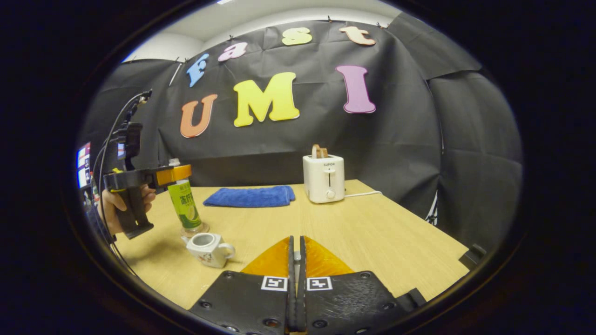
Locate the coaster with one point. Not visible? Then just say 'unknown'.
unknown

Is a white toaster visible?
Yes.

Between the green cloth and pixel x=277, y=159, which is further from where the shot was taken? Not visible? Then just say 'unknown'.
unknown

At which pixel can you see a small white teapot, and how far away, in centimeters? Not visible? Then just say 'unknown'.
x=207, y=248, 19.3 cm

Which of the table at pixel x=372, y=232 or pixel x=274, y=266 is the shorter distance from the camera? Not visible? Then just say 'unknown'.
Pixel x=274, y=266.

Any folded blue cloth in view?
Yes.

